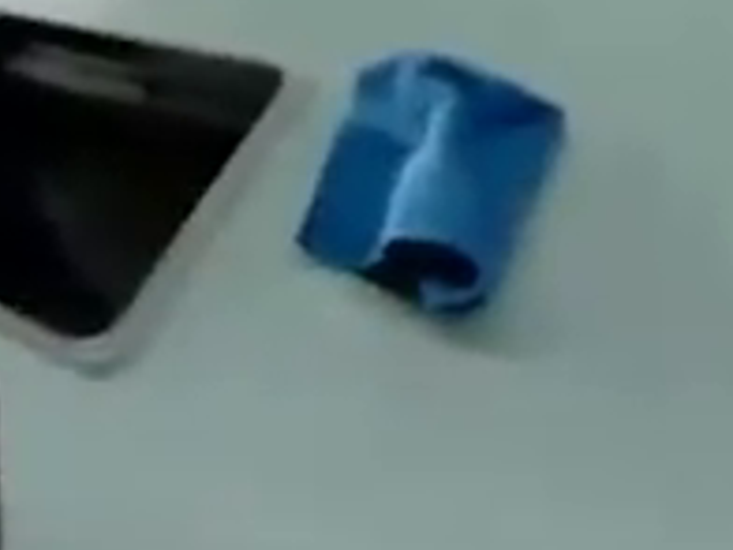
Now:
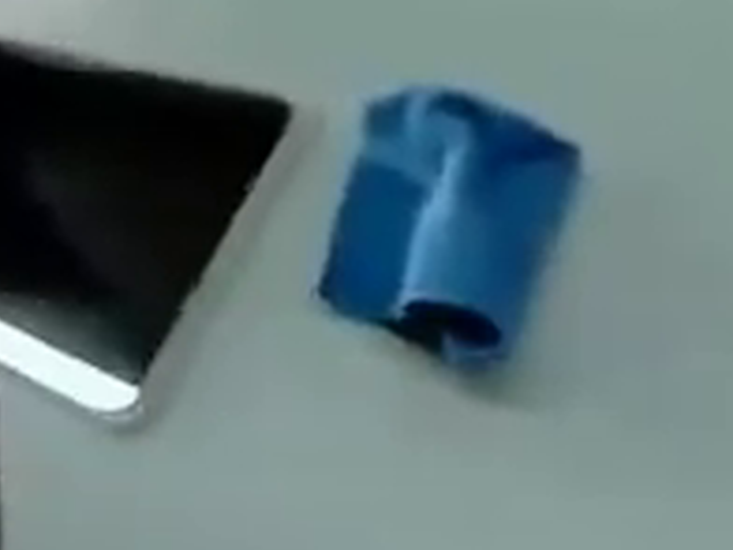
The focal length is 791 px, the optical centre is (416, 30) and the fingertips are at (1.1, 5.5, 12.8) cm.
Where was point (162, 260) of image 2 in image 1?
[147, 212]
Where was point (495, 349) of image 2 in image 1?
[474, 293]
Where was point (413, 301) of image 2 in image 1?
[392, 241]
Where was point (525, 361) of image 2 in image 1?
[506, 312]
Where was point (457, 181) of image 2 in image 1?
[442, 135]
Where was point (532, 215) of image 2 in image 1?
[517, 175]
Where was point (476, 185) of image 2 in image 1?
[461, 139]
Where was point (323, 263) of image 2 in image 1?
[304, 215]
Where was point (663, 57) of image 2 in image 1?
[651, 37]
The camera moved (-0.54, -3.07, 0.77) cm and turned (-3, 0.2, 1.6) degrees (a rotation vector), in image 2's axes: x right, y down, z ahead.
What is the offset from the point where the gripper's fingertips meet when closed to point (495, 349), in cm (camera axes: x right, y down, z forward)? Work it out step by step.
Same point in image 1: (474, 293)
Lens distortion: too large to triangulate
Estimated depth ≈ 22.9 cm
Right of the camera ≈ 2.4 cm
Down from the camera ≈ 9.8 cm
From the fingertips = (right, down, depth) − fingertips = (2.4, 9.8, 22.9) − (1.1, 5.5, 12.8) = (1.3, 4.3, 10.1) cm
Would closing now pinch that exact spot? no
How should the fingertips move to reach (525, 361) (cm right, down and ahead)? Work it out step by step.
Same point in image 1: (506, 312)
Lens distortion: too large to triangulate
Estimated depth ≈ 24.4 cm
Right of the camera ≈ 3.6 cm
Down from the camera ≈ 10.9 cm
From the fingertips = (right, down, depth) − fingertips = (3.6, 10.9, 24.4) − (1.1, 5.5, 12.8) = (2.5, 5.4, 11.6) cm
Would closing now pinch that exact spot? no
